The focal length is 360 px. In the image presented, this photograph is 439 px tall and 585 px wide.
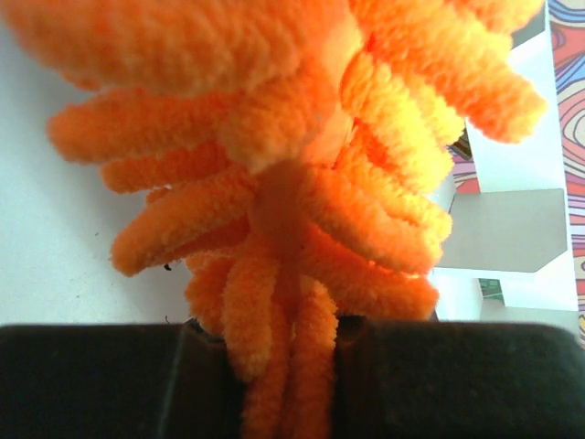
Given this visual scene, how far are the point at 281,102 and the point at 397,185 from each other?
33mm

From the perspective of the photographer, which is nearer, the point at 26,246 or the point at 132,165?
the point at 132,165

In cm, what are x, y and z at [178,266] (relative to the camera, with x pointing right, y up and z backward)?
(-13.2, -5.5, -41.6)

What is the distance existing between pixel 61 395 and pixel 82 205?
0.358 meters

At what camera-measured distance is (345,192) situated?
0.074m

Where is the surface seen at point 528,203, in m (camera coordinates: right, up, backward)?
(0.255, 0.017, -0.384)

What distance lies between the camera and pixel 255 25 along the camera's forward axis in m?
0.055

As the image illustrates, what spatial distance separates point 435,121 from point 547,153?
386mm

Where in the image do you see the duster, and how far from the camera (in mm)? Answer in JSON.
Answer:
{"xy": [292, 183], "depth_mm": 74}

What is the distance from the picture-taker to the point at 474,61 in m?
0.063

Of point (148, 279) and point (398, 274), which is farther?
point (148, 279)

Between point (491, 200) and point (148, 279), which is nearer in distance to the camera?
point (148, 279)

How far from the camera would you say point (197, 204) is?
7.5 cm

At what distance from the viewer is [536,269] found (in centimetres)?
30.8

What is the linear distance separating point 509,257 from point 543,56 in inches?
7.49

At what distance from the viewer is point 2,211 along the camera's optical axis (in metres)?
0.291

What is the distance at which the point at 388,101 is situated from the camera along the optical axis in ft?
0.227

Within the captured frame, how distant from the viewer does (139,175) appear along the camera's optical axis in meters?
0.080
